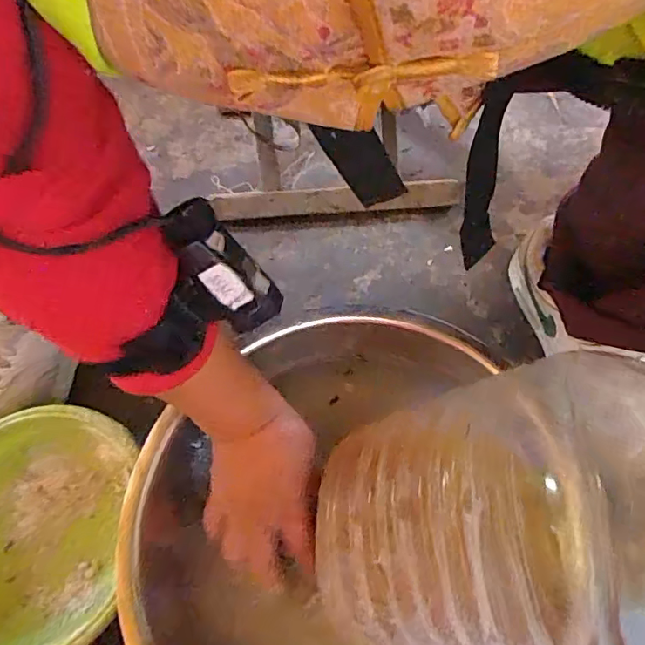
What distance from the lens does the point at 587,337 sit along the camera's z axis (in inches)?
14.92

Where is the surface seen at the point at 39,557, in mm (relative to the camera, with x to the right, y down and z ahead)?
(-241, 201, 475)

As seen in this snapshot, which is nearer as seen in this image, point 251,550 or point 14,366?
point 251,550

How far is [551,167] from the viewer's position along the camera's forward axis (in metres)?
0.624

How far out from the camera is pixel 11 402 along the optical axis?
0.487 metres

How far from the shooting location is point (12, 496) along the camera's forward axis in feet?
1.594

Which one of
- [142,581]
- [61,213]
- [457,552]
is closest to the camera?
[61,213]

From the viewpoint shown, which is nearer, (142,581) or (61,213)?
(61,213)

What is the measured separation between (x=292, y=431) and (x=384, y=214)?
0.304m

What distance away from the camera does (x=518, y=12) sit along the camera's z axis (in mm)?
134

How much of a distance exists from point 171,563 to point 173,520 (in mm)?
30

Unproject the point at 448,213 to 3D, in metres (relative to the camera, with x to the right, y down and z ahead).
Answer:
(0.147, -0.126, 0.593)

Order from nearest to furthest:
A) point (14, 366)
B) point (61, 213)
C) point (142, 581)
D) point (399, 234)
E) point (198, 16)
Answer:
1. point (198, 16)
2. point (61, 213)
3. point (142, 581)
4. point (14, 366)
5. point (399, 234)

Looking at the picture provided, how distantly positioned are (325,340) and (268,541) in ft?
0.577

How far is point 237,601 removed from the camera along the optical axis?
42.1 cm

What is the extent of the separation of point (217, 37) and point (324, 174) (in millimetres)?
490

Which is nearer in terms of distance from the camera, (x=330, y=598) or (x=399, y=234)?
(x=330, y=598)

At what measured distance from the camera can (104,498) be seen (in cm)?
49.2

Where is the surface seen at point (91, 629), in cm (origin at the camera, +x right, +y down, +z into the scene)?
(-16.2, 21.8, 39.3)

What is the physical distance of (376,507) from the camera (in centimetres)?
32.8

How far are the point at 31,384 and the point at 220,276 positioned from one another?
297mm

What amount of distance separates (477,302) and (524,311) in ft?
0.160

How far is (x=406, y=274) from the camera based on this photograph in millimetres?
572
